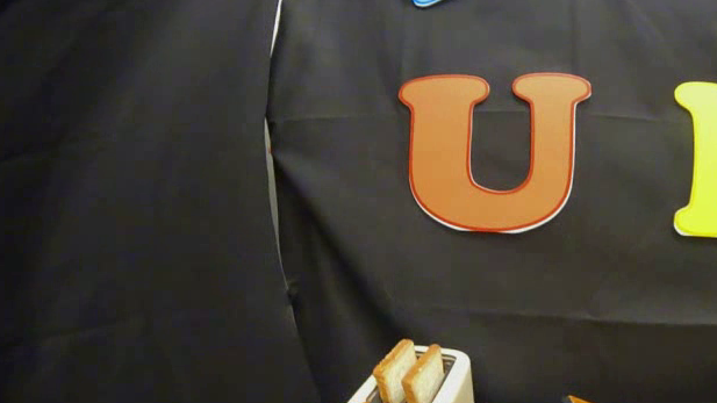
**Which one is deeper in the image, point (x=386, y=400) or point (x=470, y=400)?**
Point (x=470, y=400)

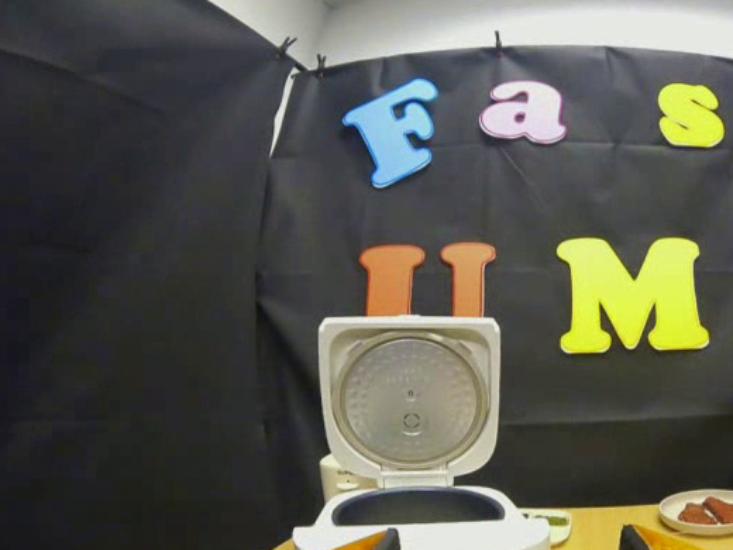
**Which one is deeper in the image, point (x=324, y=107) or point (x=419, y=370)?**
Point (x=324, y=107)

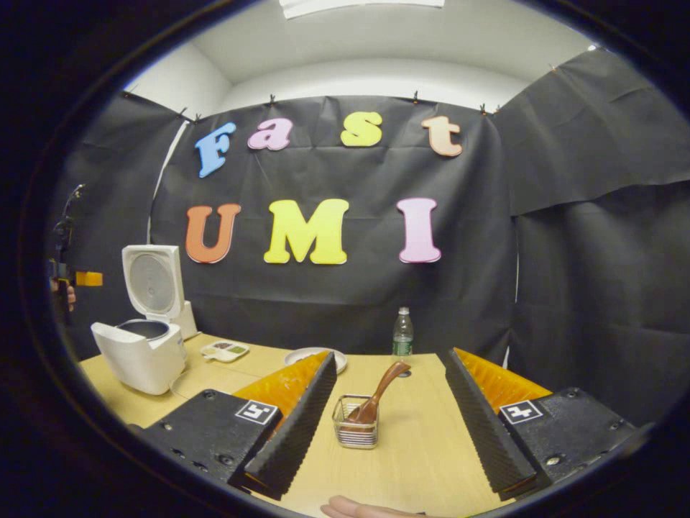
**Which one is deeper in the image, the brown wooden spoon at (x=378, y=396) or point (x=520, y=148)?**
Point (x=520, y=148)

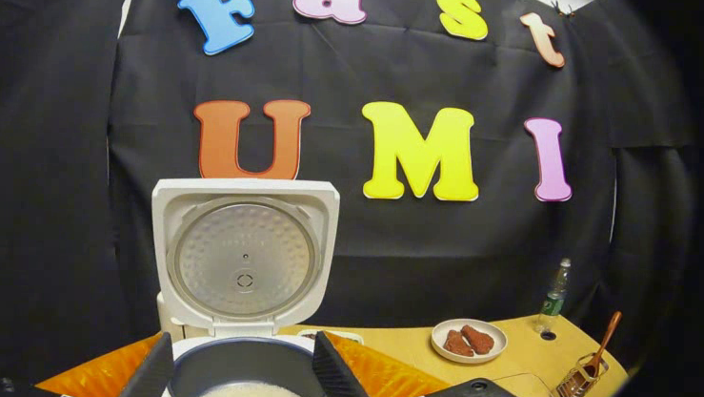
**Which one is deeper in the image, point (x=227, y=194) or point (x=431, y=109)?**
Point (x=431, y=109)

